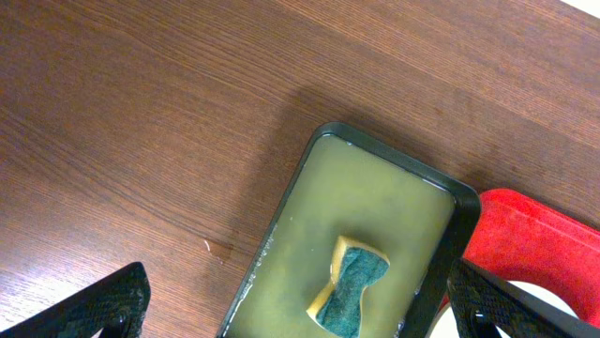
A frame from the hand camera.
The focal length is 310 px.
<question>Tell me the x, y, z offset in cm from the gripper's fingertips to the sponge, along camera axes x right, y down, z forward.</question>
<answer>[5.9, 5.9, 20.9]</answer>
